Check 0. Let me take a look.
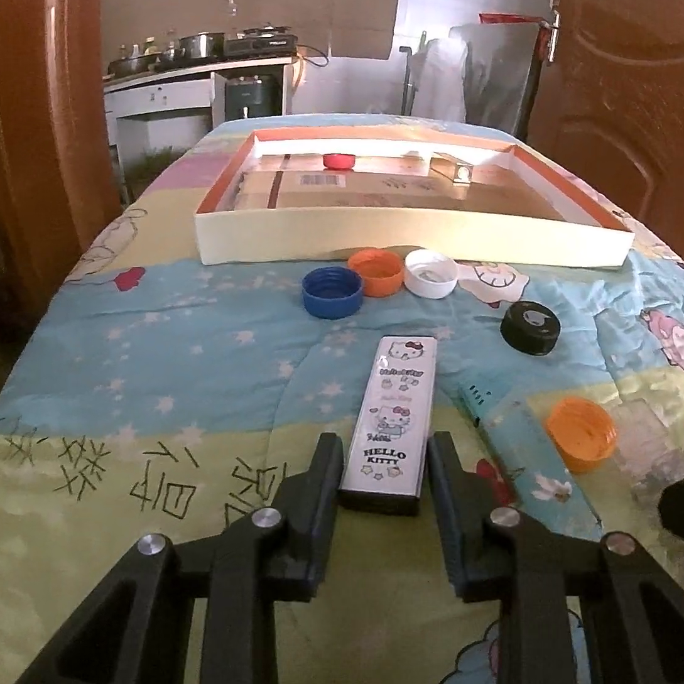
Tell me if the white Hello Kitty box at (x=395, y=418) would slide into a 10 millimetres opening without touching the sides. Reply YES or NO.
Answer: NO
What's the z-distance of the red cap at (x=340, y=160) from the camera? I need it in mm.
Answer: 320
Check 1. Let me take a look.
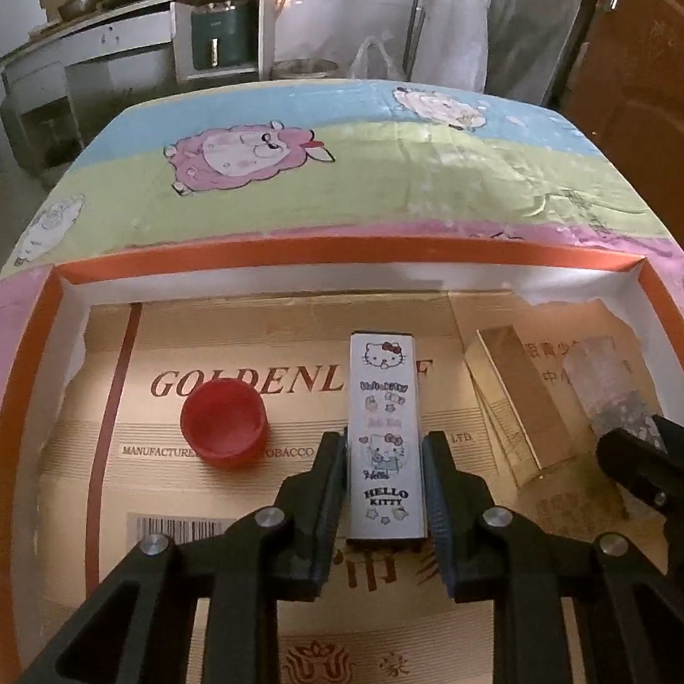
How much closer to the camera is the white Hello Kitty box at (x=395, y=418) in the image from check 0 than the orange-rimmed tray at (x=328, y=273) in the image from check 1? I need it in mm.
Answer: 29
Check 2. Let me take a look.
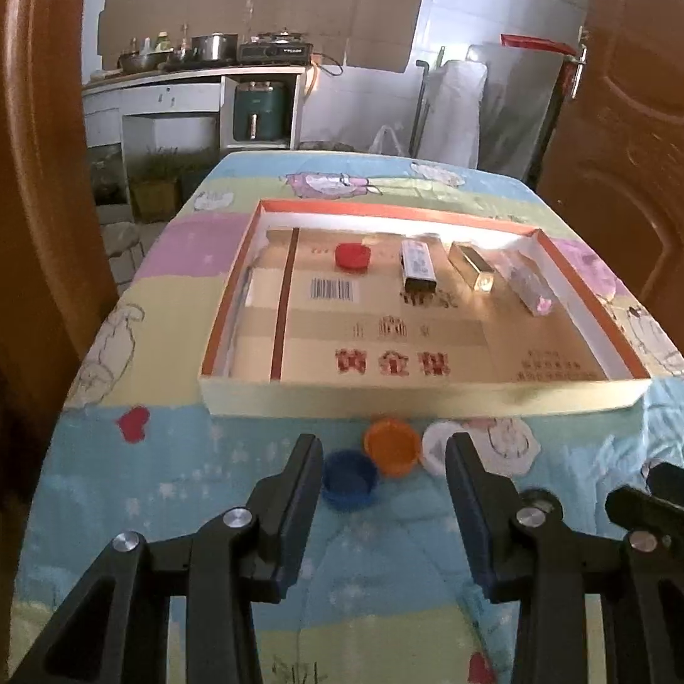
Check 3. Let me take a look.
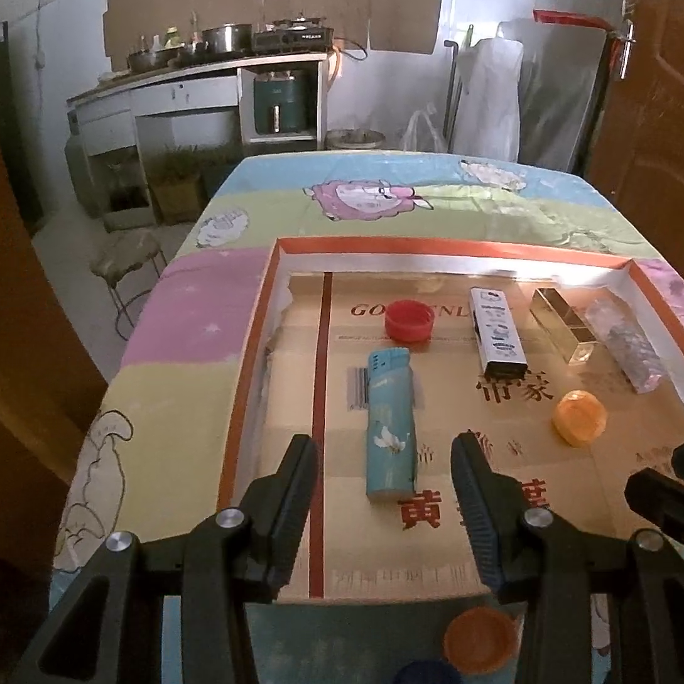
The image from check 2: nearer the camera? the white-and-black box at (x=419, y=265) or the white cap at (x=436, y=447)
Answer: white cap
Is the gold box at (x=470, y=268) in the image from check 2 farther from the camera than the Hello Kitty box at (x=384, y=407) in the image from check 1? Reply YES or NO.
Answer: YES
